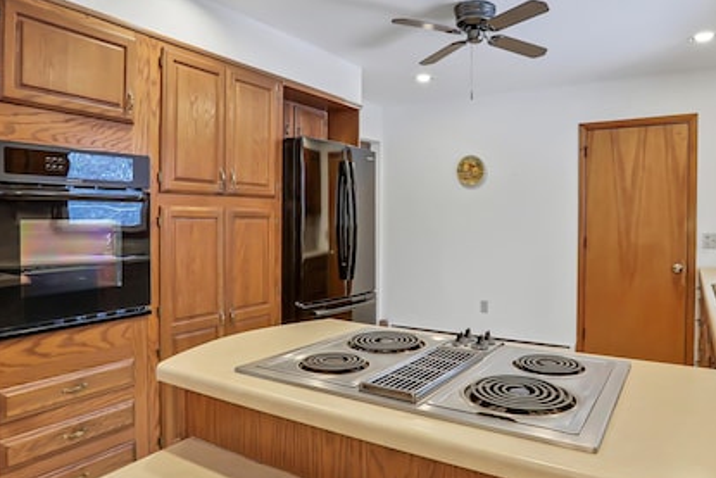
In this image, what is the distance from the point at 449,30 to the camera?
2589 mm

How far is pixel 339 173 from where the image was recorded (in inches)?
134

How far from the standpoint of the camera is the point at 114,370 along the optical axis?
236 centimetres

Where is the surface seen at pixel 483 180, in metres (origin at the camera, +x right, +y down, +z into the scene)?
(1.26, -0.59, 4.81)

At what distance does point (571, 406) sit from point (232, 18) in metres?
2.75

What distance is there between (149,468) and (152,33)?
2029 millimetres

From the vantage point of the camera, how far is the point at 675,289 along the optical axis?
154 inches

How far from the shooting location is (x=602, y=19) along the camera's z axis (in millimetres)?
2804

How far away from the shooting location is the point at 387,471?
112 centimetres

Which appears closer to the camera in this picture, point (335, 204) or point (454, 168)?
point (335, 204)

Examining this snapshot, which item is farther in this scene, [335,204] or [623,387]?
[335,204]

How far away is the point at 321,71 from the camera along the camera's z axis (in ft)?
11.6

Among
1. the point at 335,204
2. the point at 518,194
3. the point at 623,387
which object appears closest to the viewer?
the point at 623,387

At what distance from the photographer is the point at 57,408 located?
216cm

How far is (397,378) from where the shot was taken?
120 cm

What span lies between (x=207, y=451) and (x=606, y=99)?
4.15 metres

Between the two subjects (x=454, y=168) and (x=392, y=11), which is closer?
(x=392, y=11)

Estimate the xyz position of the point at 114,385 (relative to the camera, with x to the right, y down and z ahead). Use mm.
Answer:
(-1092, 661, 2363)

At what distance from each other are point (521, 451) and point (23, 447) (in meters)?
2.04

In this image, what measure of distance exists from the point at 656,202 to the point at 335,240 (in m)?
2.73

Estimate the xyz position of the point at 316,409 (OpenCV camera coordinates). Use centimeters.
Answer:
(-9, 37, 109)

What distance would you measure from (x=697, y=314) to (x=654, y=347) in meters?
0.48

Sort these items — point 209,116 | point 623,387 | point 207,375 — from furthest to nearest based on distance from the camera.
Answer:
point 209,116, point 207,375, point 623,387
